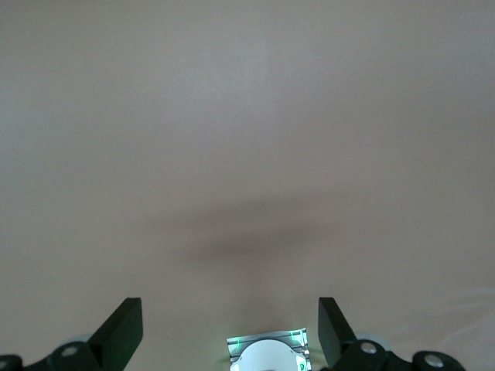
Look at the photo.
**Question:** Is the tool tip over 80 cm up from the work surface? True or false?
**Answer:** False

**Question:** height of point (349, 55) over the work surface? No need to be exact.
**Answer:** 0 cm

